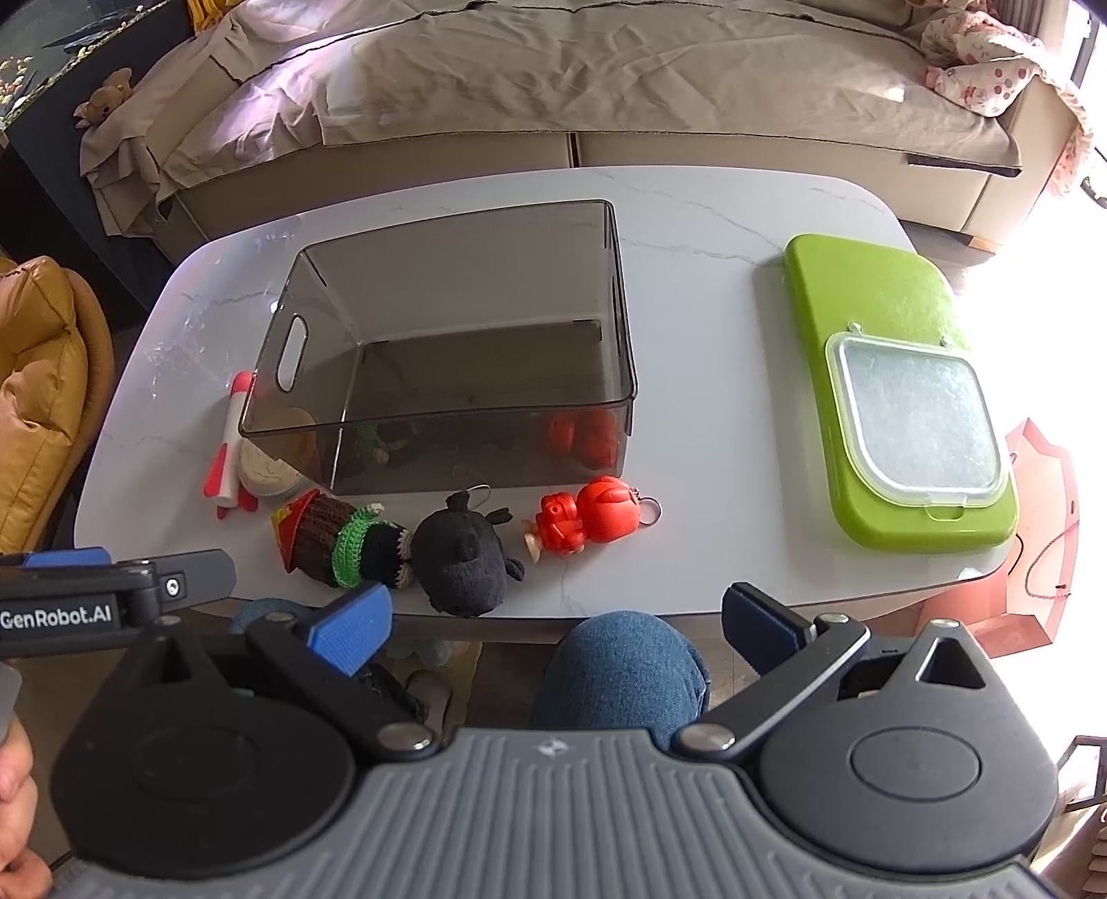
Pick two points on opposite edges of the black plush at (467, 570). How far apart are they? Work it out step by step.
True size ≈ 9.2 cm
Edges: (449, 496), (479, 616)
Size in the image = sqrt((479 - 449)^2 + (616 - 496)^2) = 124 px
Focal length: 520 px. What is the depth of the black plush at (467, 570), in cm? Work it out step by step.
Depth = focal length * true size / size in the image = 520 * 9.2 / 124 = 38.6 cm
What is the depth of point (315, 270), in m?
0.426
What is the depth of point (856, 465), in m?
0.382
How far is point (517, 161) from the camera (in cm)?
96.7
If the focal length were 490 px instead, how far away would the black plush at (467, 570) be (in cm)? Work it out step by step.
Depth = focal length * true size / size in the image = 490 * 9.2 / 124 = 36.4 cm
